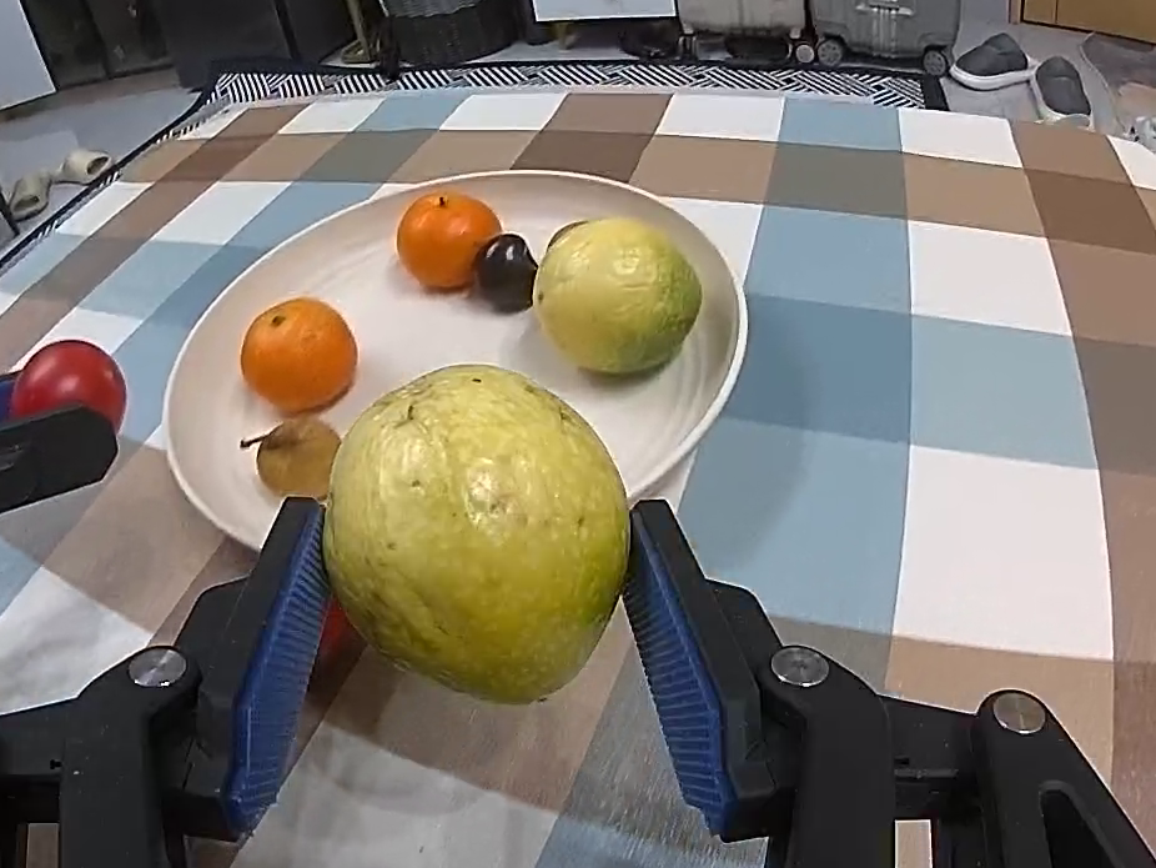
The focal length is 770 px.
1. In 'the dark fruit seen at (504, 267) is ___ the camera than the yellow-green fruit seen at (477, 505)', which phrase, closer to or farther from, would make the sentence right?
farther from
2. If the dark fruit seen at (504, 267) were perfectly sharp in this shot, would any blur on the yellow-green fruit seen at (477, 505) come from it being behind the focus or in front of the focus?
in front of the focus
3. In a Cartesian frame with y pointing up over the image, would subtracting the y of the yellow-green fruit seen at (477, 505) from the y of the dark fruit seen at (504, 267) give a positive or negative number?
positive
